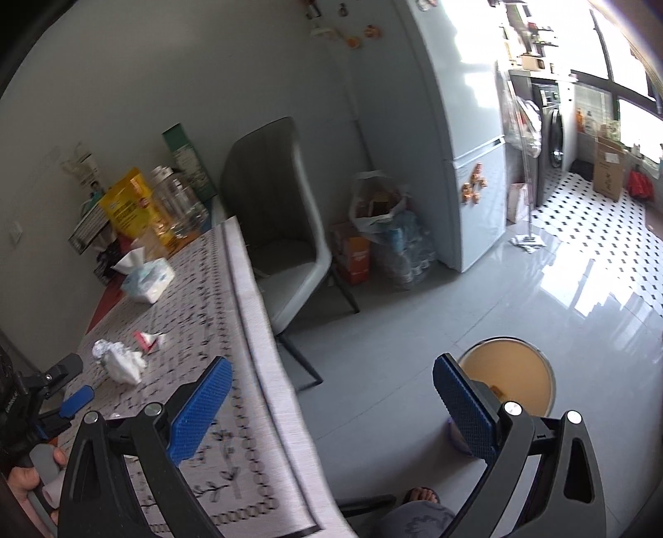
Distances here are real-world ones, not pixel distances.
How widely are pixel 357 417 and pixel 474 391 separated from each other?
35.26 inches

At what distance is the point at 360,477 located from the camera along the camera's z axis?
67.7 cm

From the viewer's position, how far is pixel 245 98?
81.3 centimetres

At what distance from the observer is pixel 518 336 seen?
31.85 inches

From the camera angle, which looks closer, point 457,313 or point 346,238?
point 457,313

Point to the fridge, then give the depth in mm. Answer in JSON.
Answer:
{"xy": [468, 145], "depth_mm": 751}

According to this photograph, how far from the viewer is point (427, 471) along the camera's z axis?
2.029 ft

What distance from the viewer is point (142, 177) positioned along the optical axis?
59.7cm

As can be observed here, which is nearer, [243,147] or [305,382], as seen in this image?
[243,147]

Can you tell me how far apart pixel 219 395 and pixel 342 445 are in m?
0.876

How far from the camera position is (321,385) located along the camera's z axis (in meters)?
0.994

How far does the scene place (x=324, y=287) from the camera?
4.581ft

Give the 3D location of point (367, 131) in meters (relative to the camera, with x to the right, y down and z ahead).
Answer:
(0.170, -0.723, 1.040)

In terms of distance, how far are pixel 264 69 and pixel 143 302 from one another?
39.85 inches

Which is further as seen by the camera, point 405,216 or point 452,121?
point 405,216

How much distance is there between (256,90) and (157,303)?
37.00 inches

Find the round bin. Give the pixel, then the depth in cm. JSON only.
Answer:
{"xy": [510, 372], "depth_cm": 49.4}

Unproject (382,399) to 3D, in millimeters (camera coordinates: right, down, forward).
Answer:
(189, 428, 867)

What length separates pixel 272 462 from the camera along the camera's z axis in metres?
0.167
